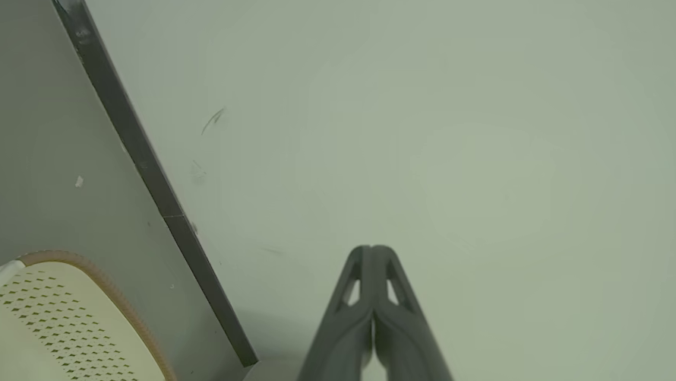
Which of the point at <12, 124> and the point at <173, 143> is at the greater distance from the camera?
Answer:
The point at <173, 143>
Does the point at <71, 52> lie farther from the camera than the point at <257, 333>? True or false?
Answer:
False
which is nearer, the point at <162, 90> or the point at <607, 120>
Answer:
The point at <607, 120>
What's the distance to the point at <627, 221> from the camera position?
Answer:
516 mm
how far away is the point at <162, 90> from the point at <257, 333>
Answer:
535 mm
